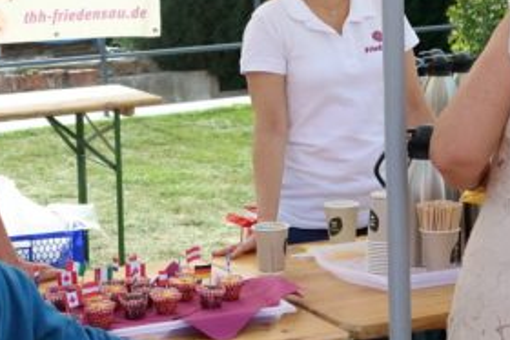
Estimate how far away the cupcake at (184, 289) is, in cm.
233.8
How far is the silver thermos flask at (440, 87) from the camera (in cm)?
290.6
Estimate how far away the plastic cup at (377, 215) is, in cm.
257.6
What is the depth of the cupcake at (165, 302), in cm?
227.3
